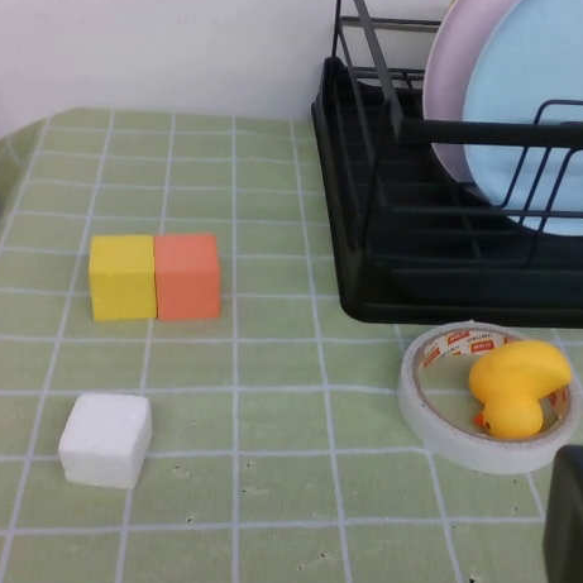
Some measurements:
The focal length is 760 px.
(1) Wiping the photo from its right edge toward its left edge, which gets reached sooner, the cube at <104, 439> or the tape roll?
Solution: The tape roll.
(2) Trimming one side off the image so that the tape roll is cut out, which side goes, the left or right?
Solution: Right.
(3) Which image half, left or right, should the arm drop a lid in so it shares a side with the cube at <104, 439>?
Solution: Left.
